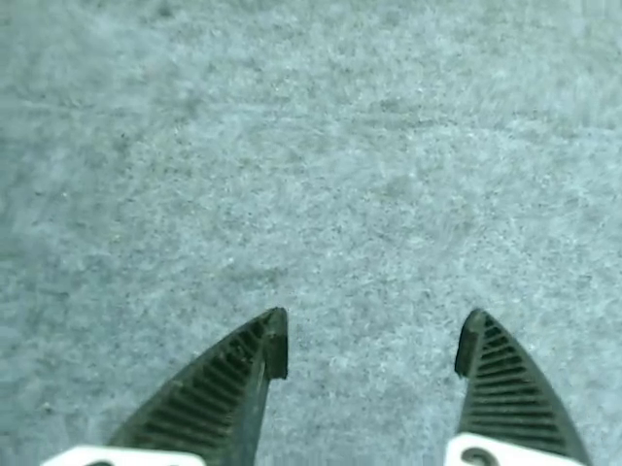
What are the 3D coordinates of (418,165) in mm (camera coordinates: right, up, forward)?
(36, 26, 166)

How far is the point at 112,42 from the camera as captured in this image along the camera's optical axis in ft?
0.528

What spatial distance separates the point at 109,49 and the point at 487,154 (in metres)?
0.147

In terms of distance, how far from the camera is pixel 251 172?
157 millimetres

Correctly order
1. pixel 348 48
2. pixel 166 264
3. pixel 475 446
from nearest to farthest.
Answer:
pixel 475 446
pixel 166 264
pixel 348 48

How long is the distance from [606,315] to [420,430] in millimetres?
82

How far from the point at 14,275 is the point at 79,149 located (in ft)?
0.152

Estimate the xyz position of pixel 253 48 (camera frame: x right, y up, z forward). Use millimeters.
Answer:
(-26, 71, 167)

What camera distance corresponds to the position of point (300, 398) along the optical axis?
0.470 feet

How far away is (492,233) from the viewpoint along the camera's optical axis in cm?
16.3

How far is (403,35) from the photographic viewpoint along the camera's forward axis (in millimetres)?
177

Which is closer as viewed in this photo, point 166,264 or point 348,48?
point 166,264

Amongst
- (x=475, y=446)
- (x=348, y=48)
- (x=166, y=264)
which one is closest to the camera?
(x=475, y=446)

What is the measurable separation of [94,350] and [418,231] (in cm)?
11.5

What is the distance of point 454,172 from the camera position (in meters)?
0.167

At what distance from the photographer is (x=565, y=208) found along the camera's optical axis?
0.555ft

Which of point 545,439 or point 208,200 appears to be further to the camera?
point 208,200

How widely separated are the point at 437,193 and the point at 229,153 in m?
0.078

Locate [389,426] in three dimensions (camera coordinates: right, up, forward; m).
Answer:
(0.022, -0.063, 0.144)

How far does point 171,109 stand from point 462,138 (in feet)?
0.359

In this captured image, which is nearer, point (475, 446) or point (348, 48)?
point (475, 446)

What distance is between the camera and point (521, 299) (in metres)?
0.159

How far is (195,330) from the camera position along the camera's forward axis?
0.143 metres
